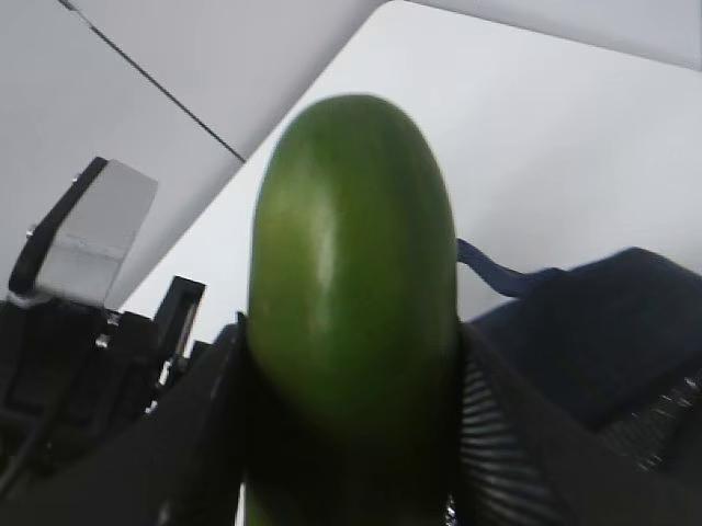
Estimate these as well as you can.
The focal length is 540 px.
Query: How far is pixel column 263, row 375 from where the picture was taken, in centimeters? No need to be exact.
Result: 10 cm
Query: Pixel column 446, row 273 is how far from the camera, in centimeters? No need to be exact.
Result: 9 cm
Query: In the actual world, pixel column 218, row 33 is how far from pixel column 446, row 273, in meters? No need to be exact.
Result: 0.60 m
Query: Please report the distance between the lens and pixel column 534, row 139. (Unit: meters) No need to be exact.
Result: 0.49 m
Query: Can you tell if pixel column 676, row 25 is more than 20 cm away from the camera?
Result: yes
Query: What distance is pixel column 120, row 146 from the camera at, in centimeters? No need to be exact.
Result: 62 cm
